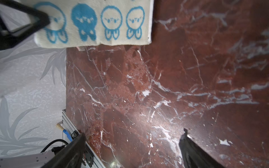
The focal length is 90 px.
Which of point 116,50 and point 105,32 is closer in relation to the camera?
point 105,32

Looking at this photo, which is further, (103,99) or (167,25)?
(103,99)

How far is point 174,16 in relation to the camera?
184 mm

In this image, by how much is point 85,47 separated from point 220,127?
47.8cm

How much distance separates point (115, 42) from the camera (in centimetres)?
23.9

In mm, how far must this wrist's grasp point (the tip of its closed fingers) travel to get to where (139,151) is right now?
213

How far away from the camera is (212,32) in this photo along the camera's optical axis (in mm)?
152

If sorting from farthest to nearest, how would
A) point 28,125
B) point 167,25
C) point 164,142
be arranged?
point 28,125 → point 164,142 → point 167,25

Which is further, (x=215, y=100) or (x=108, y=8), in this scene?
(x=108, y=8)

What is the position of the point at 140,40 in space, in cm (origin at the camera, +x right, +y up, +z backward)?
(2.3, 9.5, -21.9)

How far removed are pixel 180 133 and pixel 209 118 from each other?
6.1cm

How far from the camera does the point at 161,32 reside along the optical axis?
0.202m

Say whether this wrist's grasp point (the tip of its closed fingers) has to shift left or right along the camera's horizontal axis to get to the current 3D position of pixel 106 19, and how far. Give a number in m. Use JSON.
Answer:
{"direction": "left", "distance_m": 0.055}

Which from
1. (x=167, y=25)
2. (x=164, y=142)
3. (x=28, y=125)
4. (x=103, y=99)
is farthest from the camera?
(x=28, y=125)

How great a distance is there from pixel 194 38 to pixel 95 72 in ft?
1.083

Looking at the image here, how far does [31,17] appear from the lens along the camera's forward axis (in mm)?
162

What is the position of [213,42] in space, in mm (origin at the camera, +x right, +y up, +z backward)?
(133, 64, -152)

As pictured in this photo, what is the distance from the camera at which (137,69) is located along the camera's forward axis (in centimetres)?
24.9

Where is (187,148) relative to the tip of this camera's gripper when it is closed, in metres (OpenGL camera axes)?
(0.048, 0.000, 0.015)

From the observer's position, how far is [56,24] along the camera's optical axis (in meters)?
0.184

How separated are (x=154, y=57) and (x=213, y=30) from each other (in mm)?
104

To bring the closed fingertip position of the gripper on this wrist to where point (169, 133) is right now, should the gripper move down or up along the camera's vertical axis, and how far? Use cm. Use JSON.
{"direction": "down", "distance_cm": 5.1}

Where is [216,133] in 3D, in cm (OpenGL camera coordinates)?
(14.4, -7.8, -15.9)

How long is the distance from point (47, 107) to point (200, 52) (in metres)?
0.811

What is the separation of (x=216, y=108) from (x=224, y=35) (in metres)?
0.108

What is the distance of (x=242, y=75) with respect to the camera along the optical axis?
0.136m

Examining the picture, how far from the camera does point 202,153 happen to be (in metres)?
0.067
